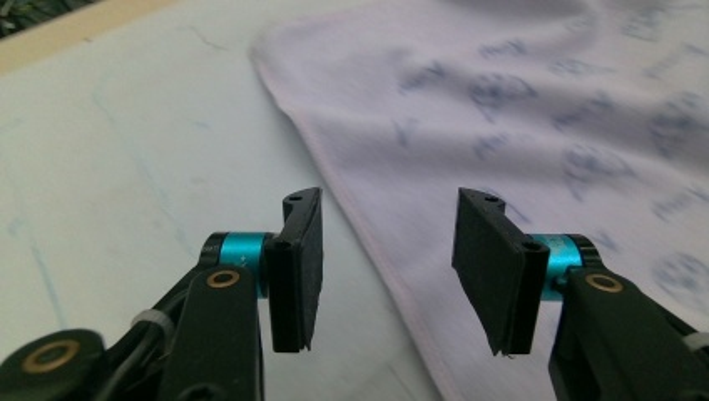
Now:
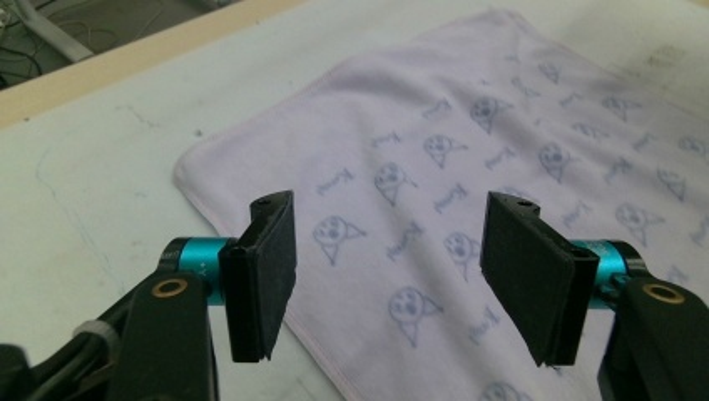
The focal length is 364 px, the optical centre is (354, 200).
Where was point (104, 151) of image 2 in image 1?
[165, 75]
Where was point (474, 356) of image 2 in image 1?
hidden
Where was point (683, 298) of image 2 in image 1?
on the gripper
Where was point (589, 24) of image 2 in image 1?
out of view
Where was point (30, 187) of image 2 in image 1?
[89, 112]
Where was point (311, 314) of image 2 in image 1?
[407, 284]
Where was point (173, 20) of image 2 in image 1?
out of view
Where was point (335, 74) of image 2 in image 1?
out of view
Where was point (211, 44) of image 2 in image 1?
out of view
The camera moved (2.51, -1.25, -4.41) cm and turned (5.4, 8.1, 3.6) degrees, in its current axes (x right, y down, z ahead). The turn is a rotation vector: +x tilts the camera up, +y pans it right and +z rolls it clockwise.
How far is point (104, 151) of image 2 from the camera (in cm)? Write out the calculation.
Match in image 1: (165, 75)
Lens distortion: small
With the camera's turn undone = (165, 75) rotated by (-5.4, -8.1, -3.6) degrees = (93, 117)
Disparity in y = 117 - 151 = -34 px
Pixels from centre = 117 - 200 = -83 px
Depth = (focal length × move down - pixels from centre × move ahead) / disparity = (364 × (-1.25) - (-83) × (-4.41)) / (-34) = (-455 - 366.03) / (-34) = -821.03 / (-34) = 24.1 cm
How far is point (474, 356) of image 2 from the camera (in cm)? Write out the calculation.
Match in image 1: hidden, so can't triangulate
Estimated depth ≈ 17.7 cm
